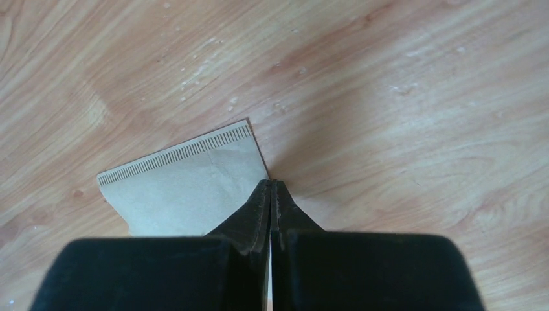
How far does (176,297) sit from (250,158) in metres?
0.120

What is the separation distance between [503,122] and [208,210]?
15.3 cm

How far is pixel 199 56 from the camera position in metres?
0.136

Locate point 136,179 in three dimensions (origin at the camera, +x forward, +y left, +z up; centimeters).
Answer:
(17.3, 8.4, -1.6)

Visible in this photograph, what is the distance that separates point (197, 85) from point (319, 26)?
0.066 metres

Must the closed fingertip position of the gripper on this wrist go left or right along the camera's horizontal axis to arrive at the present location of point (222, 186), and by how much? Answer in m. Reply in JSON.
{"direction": "left", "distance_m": 0.022}

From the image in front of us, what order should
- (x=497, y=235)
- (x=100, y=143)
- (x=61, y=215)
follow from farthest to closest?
(x=61, y=215) → (x=100, y=143) → (x=497, y=235)

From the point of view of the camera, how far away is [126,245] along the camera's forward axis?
0.034 meters

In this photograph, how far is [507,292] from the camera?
0.466 feet

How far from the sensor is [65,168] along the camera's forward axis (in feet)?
0.607

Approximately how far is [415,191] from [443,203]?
0.014m

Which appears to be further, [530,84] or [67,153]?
[67,153]

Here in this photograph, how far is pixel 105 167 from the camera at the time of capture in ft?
0.577

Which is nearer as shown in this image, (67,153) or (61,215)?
(67,153)

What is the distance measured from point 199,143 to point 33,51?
110 mm

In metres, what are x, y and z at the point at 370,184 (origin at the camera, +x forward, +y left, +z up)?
(0.139, -0.050, -0.015)

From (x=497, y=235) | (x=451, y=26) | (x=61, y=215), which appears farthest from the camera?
(x=61, y=215)

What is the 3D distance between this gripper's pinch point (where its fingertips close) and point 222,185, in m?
0.025

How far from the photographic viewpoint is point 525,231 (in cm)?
12.9

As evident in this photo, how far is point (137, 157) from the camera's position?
16.7cm

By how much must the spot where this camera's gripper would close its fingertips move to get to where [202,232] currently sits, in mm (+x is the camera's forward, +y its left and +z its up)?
(26, 38, -32)

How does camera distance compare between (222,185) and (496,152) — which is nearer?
(496,152)

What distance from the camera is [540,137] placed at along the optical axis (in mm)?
114

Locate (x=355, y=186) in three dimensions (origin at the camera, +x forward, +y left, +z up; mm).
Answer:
(141, -43, -17)

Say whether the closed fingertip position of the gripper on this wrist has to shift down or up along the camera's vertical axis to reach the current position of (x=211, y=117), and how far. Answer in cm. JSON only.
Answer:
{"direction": "up", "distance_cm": 3.7}

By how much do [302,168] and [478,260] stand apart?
3.96 inches

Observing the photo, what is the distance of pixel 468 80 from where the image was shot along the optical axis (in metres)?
0.113
